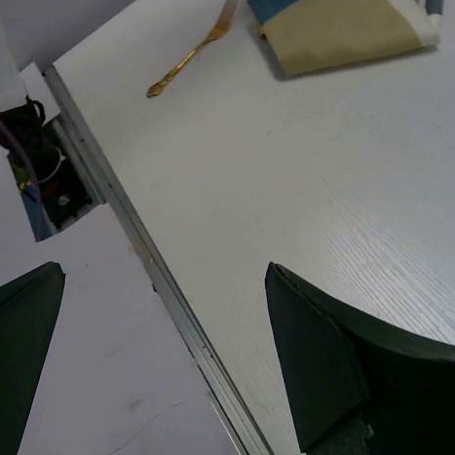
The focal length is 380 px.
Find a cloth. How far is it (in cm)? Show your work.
Position in the image: (318, 28)
Edges: (264, 31), (439, 31)
Apparent size = 439 - 264 = 175 px
Physical size ≈ 20.7 cm
Distance = focal length * physical size / apparent size = 380 * 20.7 / 175 = 44.9 cm
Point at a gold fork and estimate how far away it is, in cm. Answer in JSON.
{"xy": [220, 28], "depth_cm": 61.4}
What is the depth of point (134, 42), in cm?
68.6
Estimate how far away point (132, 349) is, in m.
0.440
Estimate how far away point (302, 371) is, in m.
0.105
